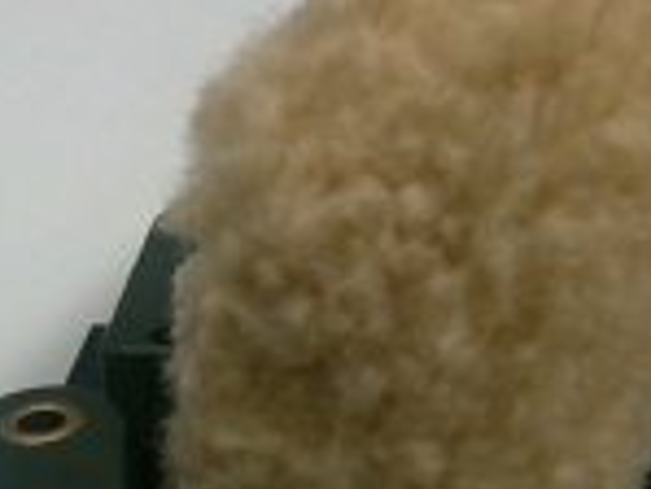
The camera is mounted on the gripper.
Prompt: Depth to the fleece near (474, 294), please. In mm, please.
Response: It's 69 mm away.

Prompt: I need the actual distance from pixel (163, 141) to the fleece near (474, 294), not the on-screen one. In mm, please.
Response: It comes to 180 mm.

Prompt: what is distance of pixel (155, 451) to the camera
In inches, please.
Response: It's roughly 3.4 in from the lens.

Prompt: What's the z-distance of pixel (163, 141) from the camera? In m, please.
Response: It's roughly 0.239 m from the lens.

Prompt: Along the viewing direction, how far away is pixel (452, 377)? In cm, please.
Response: About 7.0 cm from the camera.

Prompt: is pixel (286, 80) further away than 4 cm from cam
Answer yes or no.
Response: yes

